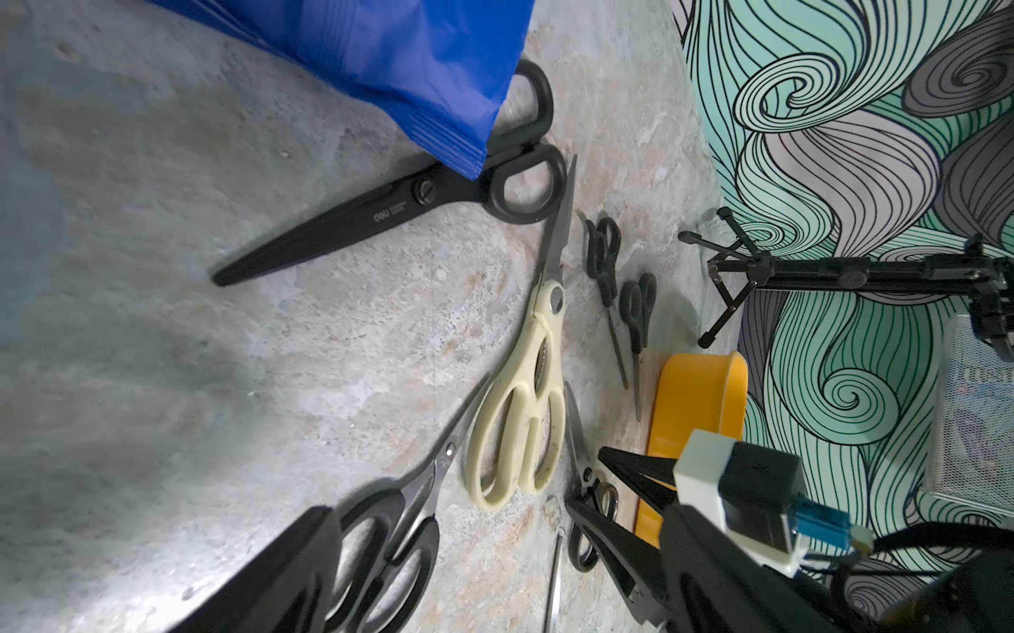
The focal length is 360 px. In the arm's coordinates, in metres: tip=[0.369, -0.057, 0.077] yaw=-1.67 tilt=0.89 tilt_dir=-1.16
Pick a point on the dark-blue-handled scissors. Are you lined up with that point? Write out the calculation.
Dark-blue-handled scissors: at (399, 510)
Going straight down, the gripper lands at: (372, 447)
Gap right in the image ≈ 0.009 m
Gap up in the image ≈ -0.026 m
Image right, in the arm's axes = (cos(yaw), sin(yaw)) = (cos(-1.67), sin(-1.67)) = (-0.099, -0.995)
Image up, in the arm's axes = (-sin(yaw), cos(yaw)) = (0.995, -0.099)
Move = gap right × image right + gap up × image up = 0.009 × (-0.099, -0.995) + (-0.026) × (0.995, -0.099) = (-0.027, -0.006) m
New position = tip + move = (0.369, -0.057) + (-0.027, -0.006) = (0.342, -0.063) m
Length of the move = √((-0.027)² + (-0.006)²) = 0.028 m
Lined up (within 0.02 m)? 0.028 ≥ 0.02, so no
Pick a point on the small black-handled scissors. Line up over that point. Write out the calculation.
Small black-handled scissors: at (399, 201)
Going straight down, the gripper lands at: (372, 447)
Gap right in the image ≈ 0.008 m
Gap up in the image ≈ 0.090 m
Image right, in the arm's axes = (cos(yaw), sin(yaw)) = (cos(-1.67), sin(-1.67)) = (-0.099, -0.995)
Image up, in the arm's axes = (-sin(yaw), cos(yaw)) = (0.995, -0.099)
Move = gap right × image right + gap up × image up = 0.008 × (-0.099, -0.995) + 0.090 × (0.995, -0.099) = (0.089, -0.017) m
New position = tip + move = (0.369, -0.057) + (0.089, -0.017) = (0.458, -0.074) m
Length of the move = √(0.089² + (-0.017)²) = 0.091 m
Lined up already (within 0.02 m)? 0.091 ≥ 0.02, so no
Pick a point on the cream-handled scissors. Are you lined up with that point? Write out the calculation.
Cream-handled scissors: at (529, 376)
Going straight down, the gripper lands at: (372, 447)
Gap right in the image ≈ 0.087 m
Gap up in the image ≈ 0.014 m
Image right, in the arm's axes = (cos(yaw), sin(yaw)) = (cos(-1.67), sin(-1.67)) = (-0.099, -0.995)
Image up, in the arm's axes = (-sin(yaw), cos(yaw)) = (0.995, -0.099)
Move = gap right × image right + gap up × image up = 0.087 × (-0.099, -0.995) + 0.014 × (0.995, -0.099) = (0.005, -0.088) m
New position = tip + move = (0.369, -0.057) + (0.005, -0.088) = (0.374, -0.145) m
Length of the move = √(0.005² + (-0.088)²) = 0.088 m
Lined up (within 0.02 m)? 0.088 ≥ 0.02, so no
